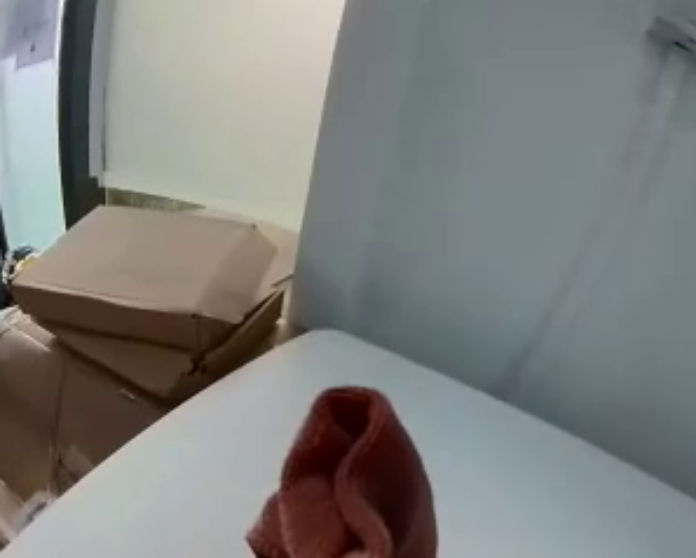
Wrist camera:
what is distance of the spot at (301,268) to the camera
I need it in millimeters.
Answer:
495
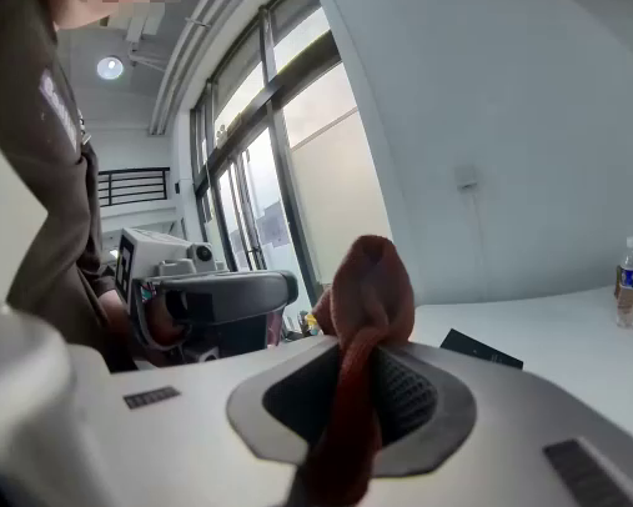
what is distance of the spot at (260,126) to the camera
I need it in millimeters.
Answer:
1722
